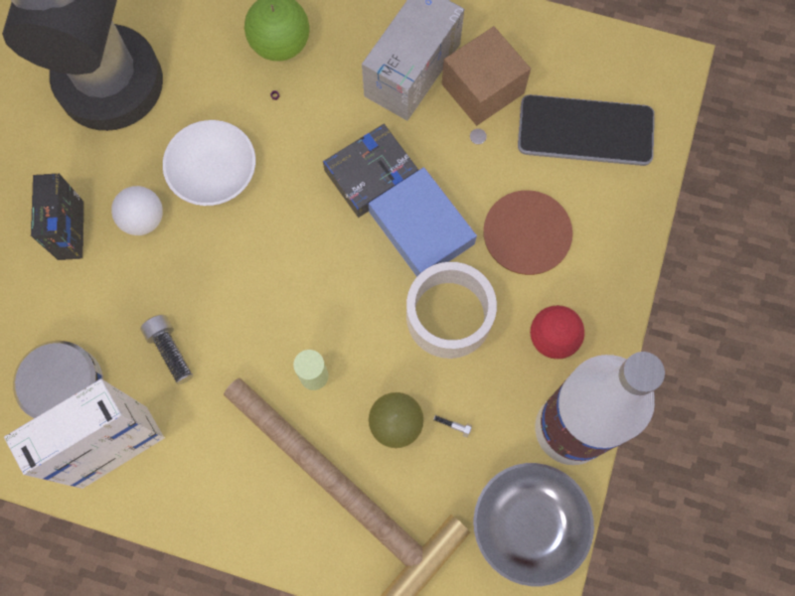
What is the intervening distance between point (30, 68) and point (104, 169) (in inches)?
6.39

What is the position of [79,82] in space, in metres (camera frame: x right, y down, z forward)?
(-0.346, -0.234, 1.014)

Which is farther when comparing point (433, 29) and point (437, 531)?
point (433, 29)

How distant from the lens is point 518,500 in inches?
37.46

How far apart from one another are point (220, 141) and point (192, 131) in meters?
0.033

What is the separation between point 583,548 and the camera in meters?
0.919

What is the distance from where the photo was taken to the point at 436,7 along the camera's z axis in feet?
3.375

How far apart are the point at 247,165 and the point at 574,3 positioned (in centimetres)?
134.7

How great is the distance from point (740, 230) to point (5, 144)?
1.498 meters

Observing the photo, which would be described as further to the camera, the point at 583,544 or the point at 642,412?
the point at 583,544

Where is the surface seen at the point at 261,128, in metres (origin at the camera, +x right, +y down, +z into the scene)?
(-0.156, -0.195, 1.071)

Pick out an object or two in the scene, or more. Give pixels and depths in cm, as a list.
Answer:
- box (369, 168): 102.7 cm

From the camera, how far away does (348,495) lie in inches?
36.70

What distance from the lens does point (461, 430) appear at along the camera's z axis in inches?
38.04

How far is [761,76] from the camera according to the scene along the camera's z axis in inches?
82.18

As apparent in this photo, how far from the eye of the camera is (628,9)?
2.135m

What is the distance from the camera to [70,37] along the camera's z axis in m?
0.889

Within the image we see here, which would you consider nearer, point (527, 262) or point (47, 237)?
point (47, 237)
